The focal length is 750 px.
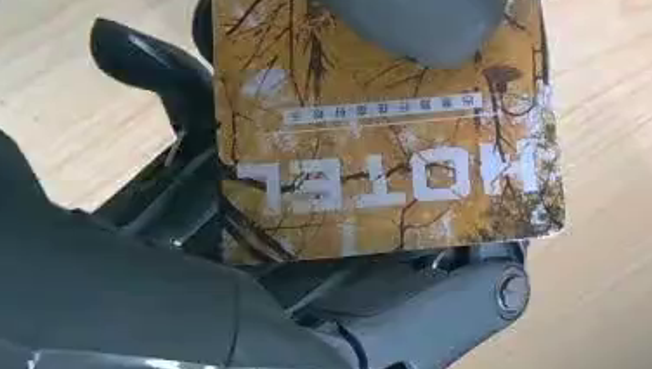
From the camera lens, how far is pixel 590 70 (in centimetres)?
30.1

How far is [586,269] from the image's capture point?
362 mm

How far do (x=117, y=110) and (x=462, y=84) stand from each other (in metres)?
0.175

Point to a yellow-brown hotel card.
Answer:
(387, 66)

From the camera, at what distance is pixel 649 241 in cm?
36.3

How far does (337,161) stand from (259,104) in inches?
0.62

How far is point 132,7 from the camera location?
25.3 centimetres

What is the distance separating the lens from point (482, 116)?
4.77 inches

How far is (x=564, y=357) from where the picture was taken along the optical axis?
393mm

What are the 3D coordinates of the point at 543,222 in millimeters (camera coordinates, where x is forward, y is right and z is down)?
(121, 36, 6)

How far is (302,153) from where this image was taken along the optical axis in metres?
0.125

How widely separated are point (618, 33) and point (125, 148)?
196mm

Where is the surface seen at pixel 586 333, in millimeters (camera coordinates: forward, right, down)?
(387, 139, 80)

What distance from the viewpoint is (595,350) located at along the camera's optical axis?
1.301 feet
